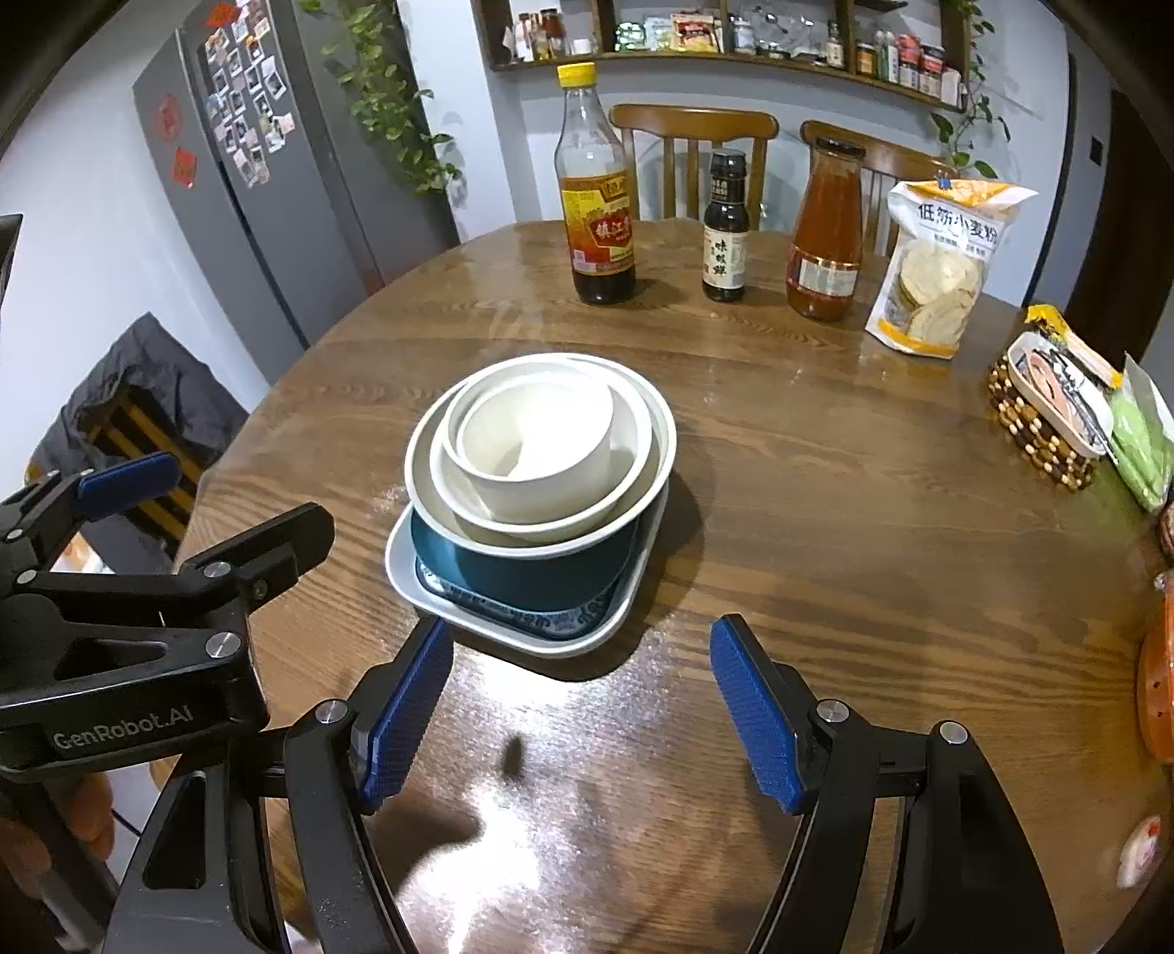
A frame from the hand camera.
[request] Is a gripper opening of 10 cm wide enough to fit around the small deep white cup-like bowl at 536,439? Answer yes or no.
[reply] yes
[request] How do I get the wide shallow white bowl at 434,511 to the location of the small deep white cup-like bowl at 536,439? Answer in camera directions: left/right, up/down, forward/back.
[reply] 4.7 cm right, then 3.9 cm up, then 3.5 cm forward
